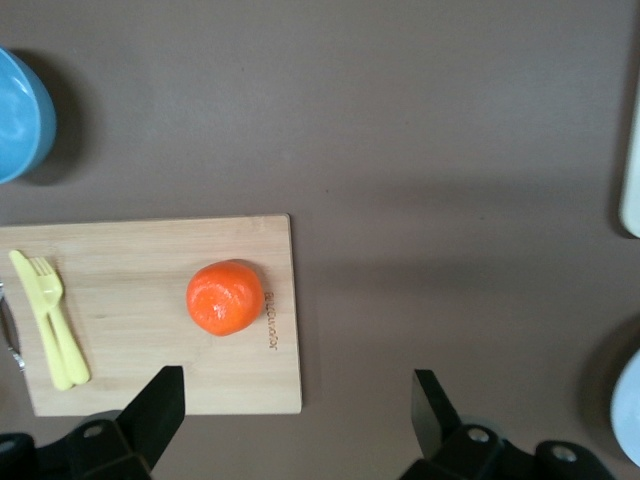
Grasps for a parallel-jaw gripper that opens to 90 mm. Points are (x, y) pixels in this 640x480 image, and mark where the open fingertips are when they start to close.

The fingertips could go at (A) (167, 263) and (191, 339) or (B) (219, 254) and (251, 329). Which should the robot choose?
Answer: B

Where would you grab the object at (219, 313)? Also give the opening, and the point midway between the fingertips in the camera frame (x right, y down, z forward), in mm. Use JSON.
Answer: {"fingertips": [[189, 269], [263, 319]], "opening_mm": 90, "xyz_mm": [-97, 51, 392]}

